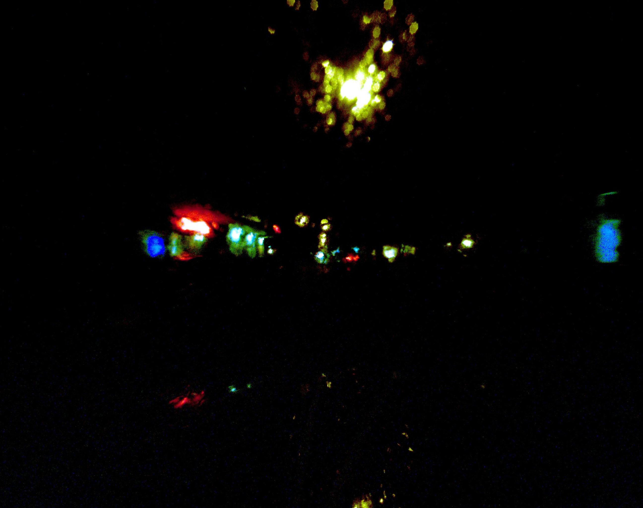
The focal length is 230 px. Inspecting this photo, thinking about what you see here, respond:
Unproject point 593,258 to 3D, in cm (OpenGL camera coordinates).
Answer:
(977, -6, -815)

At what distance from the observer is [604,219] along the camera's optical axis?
6709mm

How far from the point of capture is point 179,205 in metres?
9.09

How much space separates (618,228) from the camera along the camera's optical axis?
6837 millimetres

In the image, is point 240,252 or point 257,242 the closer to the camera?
point 240,252

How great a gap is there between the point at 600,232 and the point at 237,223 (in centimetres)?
1710

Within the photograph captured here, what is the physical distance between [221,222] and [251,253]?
30.8ft

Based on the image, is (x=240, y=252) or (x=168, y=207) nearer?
(x=168, y=207)

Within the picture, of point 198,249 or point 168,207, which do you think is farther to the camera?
point 198,249

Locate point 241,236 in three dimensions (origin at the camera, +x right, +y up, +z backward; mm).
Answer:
(-7165, 1817, -19915)

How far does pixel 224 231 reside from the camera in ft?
54.5

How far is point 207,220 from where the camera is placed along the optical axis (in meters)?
13.2

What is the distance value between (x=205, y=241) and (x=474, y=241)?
54.9ft

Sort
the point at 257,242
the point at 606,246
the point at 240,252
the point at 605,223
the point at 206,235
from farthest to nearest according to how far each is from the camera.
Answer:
the point at 257,242 > the point at 240,252 > the point at 206,235 > the point at 606,246 > the point at 605,223

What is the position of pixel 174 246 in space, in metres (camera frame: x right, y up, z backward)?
(-7.75, 0.51, -11.81)

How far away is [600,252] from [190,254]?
18.4 m

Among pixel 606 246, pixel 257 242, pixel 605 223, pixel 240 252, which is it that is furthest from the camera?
pixel 257 242

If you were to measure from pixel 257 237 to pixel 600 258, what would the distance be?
23.5 meters

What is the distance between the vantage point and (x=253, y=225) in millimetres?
16851

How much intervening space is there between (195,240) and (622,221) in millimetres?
18767

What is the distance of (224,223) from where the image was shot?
48.2 feet

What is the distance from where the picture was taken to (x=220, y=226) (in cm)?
1564

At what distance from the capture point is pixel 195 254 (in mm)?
14364
